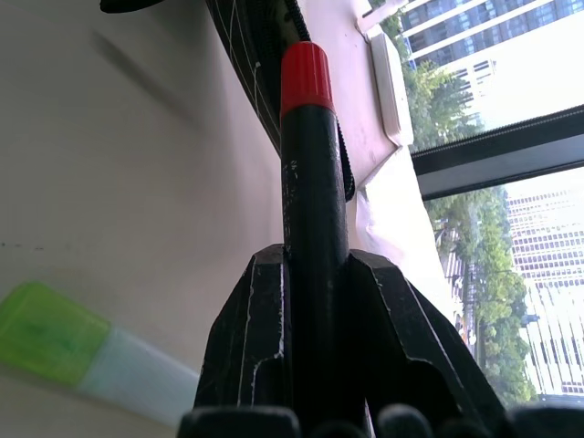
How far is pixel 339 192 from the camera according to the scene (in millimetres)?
94

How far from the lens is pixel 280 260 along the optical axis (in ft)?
0.26

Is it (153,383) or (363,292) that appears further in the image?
(153,383)

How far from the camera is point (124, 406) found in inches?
5.28

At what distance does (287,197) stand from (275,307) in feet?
0.12

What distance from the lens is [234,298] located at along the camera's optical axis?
0.222 ft

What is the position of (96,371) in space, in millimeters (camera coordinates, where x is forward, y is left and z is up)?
(124, 67, -53)

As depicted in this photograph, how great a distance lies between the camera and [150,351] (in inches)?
5.53

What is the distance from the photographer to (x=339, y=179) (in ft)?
0.32

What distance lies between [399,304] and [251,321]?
27 millimetres

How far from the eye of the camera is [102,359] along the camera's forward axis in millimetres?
125

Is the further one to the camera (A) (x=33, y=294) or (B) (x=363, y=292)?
(A) (x=33, y=294)

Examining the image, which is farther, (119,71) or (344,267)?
(119,71)

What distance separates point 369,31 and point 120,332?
2.055 feet

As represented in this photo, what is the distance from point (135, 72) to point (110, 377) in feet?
0.45

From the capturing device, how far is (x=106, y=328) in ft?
0.43

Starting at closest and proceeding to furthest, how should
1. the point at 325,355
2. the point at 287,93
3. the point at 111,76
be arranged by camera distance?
the point at 325,355 → the point at 287,93 → the point at 111,76

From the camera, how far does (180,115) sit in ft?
0.63

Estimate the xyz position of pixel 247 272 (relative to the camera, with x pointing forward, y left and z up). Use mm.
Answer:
(75, 8, -11)

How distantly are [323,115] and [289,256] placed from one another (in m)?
0.04

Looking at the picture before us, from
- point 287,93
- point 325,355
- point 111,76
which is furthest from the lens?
point 111,76

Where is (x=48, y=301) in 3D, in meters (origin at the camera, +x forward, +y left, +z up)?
(0.120, 0.081, -0.027)

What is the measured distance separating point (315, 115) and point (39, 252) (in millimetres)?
105
